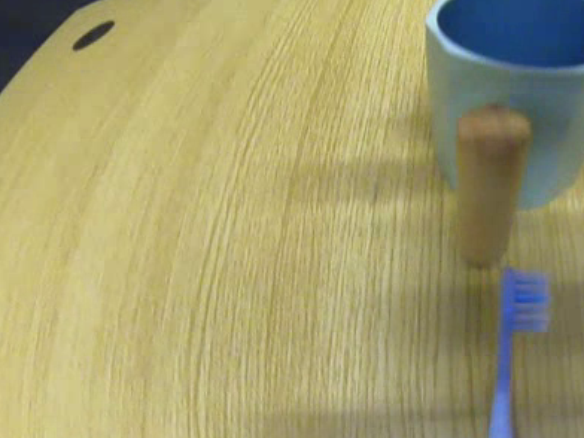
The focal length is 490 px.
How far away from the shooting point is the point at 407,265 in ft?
0.723

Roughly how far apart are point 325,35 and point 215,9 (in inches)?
6.65

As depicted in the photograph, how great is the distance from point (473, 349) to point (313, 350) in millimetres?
73

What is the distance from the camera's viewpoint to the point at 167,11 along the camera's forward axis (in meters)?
0.498

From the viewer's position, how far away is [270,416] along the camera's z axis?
20.2 cm

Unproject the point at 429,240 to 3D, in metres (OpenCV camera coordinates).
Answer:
(0.067, 0.012, 0.225)

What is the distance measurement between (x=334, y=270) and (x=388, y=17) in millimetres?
244

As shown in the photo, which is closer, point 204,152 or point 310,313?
point 310,313

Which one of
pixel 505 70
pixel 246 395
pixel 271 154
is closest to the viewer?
pixel 505 70

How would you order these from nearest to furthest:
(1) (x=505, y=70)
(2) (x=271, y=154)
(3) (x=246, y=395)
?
(1) (x=505, y=70) < (3) (x=246, y=395) < (2) (x=271, y=154)

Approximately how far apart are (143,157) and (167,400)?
0.193 meters

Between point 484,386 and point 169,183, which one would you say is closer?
point 484,386

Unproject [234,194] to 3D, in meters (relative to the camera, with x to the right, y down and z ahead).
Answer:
(-0.035, -0.017, 0.286)

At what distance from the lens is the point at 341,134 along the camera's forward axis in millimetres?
285

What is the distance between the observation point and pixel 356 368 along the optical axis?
7.89 inches

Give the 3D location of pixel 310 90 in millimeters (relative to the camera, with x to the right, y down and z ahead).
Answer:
(6, -99, 321)

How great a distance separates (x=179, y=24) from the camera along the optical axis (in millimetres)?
458

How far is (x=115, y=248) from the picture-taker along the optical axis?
29.7 centimetres

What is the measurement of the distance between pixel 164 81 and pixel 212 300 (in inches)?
9.50

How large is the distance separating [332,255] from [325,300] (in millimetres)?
26

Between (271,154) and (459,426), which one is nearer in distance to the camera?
(459,426)

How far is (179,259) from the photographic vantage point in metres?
0.271

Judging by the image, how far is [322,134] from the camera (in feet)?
0.953
